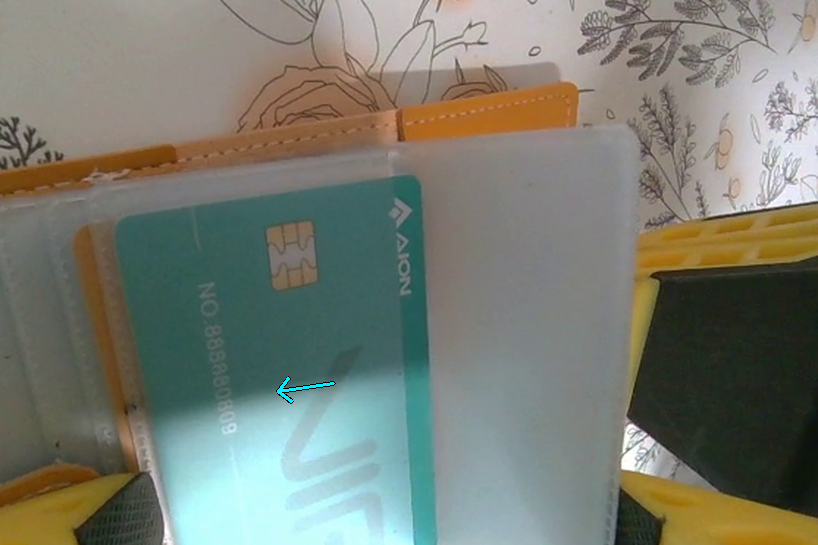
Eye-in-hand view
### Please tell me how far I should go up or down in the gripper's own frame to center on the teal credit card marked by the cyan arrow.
Up 0.5 inches.

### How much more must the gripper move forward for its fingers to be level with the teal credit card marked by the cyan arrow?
0.4 inches.

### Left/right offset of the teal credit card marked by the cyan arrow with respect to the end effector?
Left 0.6 inches.

